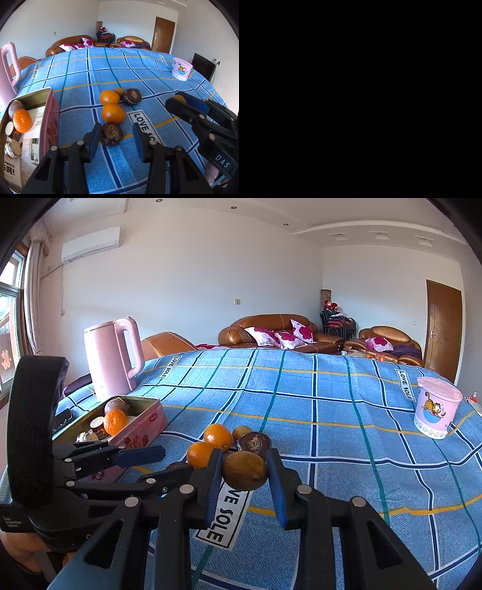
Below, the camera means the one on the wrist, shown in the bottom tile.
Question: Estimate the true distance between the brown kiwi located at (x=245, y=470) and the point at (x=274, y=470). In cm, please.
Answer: ~1.8cm

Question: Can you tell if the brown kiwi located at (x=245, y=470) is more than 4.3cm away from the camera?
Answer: yes

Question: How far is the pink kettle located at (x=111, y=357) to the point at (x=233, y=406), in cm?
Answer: I get 36.1cm.

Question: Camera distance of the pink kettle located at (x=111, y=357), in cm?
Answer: About 38.7cm from the camera.

